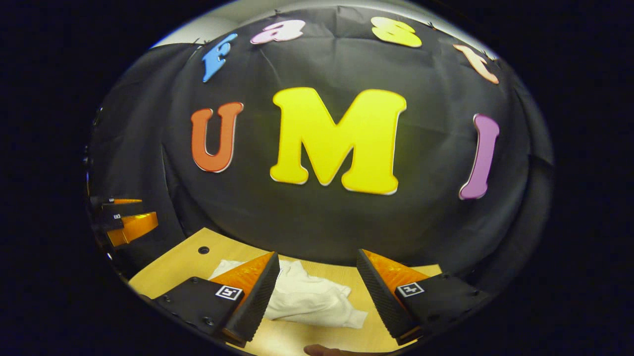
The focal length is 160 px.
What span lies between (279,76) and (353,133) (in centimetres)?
34.3

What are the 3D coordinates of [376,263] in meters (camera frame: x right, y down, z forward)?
(0.046, 0.074, 0.104)

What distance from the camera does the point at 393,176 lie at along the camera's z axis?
41.1 cm

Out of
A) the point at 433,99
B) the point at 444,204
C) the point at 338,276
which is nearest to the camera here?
the point at 433,99

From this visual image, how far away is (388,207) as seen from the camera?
1.440ft

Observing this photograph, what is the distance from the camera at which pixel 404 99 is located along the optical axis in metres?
0.345

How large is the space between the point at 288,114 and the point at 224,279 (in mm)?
470

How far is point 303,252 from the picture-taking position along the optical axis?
0.569 m

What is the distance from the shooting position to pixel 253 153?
0.492 m

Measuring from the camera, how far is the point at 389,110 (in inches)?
14.42

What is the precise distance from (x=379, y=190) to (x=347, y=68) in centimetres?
43.9

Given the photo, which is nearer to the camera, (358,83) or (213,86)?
(358,83)

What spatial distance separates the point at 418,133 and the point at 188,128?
36.78 inches

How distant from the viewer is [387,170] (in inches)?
16.17

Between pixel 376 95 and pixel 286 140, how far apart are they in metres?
0.305

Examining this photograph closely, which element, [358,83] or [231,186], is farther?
[231,186]

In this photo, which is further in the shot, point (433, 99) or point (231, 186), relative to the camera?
point (231, 186)

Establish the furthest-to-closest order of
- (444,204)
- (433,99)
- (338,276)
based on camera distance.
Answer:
(338,276), (444,204), (433,99)

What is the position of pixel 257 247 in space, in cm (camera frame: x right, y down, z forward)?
(-27.1, 33.3, 61.8)

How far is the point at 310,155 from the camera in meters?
0.447

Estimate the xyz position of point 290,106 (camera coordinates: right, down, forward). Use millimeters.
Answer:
(-84, -261, 425)

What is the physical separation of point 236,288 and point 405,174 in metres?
0.462

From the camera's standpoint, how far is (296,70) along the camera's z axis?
398mm
